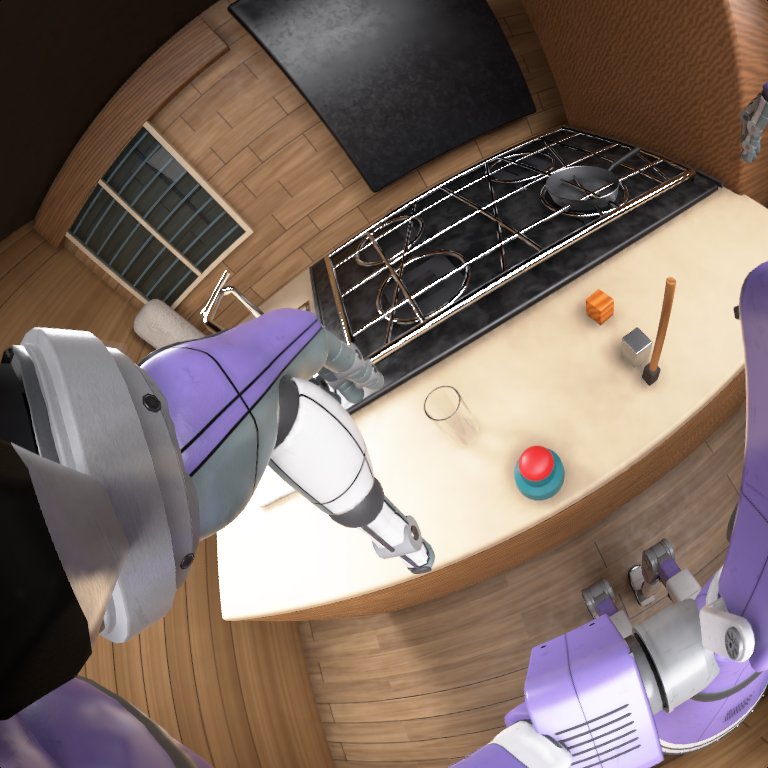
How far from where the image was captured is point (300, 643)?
4.553 ft

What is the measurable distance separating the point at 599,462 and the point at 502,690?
121.2 cm

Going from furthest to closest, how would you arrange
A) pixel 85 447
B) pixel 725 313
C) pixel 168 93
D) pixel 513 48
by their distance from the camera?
1. pixel 513 48
2. pixel 168 93
3. pixel 725 313
4. pixel 85 447

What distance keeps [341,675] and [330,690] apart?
0.133m

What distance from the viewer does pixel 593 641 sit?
0.200 metres

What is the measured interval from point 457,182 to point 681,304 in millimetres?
1025

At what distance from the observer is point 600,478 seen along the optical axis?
18.06 inches

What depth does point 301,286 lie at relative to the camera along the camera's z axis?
1.400 meters

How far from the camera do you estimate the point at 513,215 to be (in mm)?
886

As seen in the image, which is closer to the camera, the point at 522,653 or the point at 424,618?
the point at 522,653

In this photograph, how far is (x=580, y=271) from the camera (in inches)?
26.07

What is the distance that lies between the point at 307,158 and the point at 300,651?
2643 mm

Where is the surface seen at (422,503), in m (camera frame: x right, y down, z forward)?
(0.076, 0.235, 0.612)

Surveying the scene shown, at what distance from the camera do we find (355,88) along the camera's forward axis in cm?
100.5

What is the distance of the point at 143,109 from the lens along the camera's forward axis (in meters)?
0.836

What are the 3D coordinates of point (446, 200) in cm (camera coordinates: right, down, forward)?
(24.7, -72.4, 113.4)

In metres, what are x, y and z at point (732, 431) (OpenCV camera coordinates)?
(1.581, 0.215, 0.859)

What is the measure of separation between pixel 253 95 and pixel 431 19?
90.8 cm

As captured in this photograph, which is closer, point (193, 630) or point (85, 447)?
point (85, 447)

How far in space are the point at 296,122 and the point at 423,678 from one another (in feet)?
8.860

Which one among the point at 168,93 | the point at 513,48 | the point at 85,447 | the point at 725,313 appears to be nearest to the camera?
the point at 85,447

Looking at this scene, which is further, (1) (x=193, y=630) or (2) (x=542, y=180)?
(1) (x=193, y=630)

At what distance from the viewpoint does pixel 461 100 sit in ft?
3.656
